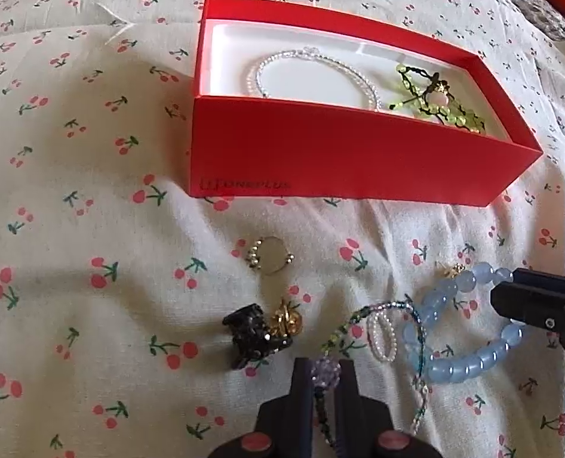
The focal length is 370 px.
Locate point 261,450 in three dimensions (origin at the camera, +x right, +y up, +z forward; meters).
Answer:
(-0.006, -0.048, 0.070)

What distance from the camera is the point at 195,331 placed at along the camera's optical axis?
13.3 centimetres

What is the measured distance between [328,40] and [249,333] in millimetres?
161

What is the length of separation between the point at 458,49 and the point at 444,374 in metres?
0.200

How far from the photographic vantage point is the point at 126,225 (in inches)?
5.65

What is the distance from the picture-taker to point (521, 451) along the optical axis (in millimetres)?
128

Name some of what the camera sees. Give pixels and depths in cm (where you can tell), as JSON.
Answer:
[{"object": "small gold charm", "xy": [451, 270], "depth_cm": 18.0}, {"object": "green bead bracelet", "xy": [433, 100]}, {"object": "pearl bracelet", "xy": [314, 70]}, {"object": "pale blue bead bracelet", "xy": [463, 362]}, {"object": "green beaded necklace", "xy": [398, 333]}, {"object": "ring", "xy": [270, 255]}]

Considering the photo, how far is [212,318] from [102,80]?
0.147 metres

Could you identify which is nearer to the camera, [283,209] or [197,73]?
[197,73]

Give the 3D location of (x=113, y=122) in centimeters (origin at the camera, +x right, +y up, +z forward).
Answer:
(-8.5, 5.5, 16.6)

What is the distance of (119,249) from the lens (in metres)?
0.138

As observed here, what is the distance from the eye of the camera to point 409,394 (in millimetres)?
137

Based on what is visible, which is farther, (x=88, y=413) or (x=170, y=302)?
(x=170, y=302)

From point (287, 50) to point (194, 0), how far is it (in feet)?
0.407

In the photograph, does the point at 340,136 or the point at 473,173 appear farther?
the point at 473,173

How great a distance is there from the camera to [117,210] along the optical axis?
0.479 feet

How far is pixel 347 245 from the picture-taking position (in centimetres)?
16.7

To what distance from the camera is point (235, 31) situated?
172 millimetres
